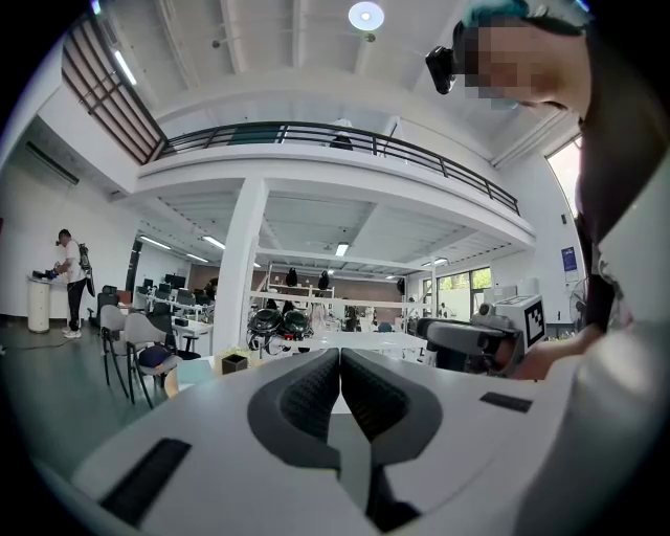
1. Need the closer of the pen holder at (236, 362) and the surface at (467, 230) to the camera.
The pen holder at (236, 362).
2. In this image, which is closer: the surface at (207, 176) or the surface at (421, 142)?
The surface at (207, 176).
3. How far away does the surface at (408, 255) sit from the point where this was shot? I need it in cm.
435 centimetres.
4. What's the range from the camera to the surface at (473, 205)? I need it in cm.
186 centimetres.
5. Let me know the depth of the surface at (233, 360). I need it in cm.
63 centimetres.
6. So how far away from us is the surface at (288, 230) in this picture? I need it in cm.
343 centimetres.
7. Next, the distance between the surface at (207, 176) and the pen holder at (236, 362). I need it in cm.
204 centimetres.
